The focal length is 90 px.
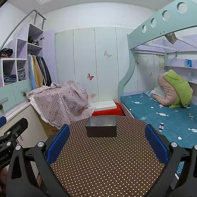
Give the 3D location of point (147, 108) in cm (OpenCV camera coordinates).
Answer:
(69.8, 13.9, 120.6)

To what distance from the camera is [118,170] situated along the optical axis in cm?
23.4

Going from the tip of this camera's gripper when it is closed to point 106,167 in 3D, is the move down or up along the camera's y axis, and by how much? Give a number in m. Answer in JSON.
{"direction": "down", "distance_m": 0.201}

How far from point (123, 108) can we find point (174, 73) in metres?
1.065

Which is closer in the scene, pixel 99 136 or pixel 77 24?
pixel 99 136

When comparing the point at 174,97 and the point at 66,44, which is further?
the point at 66,44

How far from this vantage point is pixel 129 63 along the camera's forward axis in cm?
158.9

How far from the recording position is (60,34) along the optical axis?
4.460 feet

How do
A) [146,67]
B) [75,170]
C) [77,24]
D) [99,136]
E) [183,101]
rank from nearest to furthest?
[75,170] → [99,136] → [183,101] → [77,24] → [146,67]

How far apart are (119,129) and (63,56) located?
1.581 meters

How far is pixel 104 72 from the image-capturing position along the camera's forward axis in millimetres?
1648

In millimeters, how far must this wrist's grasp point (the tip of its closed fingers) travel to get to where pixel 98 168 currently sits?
242

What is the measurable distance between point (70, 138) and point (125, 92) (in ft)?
5.003

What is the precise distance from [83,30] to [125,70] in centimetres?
112.5

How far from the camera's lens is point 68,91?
115.6 centimetres

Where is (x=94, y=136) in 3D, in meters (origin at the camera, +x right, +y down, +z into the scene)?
(-0.021, 0.182, 0.426)

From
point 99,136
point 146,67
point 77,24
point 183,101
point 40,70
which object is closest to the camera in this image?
point 99,136

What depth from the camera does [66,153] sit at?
333 mm

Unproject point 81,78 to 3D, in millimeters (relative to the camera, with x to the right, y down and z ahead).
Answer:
(-315, -362, 1653)

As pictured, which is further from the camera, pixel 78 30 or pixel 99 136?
pixel 78 30

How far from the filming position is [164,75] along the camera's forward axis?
46.49 inches

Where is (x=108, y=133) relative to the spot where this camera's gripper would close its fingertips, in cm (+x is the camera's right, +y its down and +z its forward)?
(2.9, 12.7, 28.0)

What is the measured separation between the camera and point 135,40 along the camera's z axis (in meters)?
1.209

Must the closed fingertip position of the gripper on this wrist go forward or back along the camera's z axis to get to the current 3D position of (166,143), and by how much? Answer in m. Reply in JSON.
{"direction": "back", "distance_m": 0.064}

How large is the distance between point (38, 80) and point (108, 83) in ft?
3.944

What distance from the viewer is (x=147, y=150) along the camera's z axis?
29.0cm

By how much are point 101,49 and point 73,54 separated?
0.514 metres
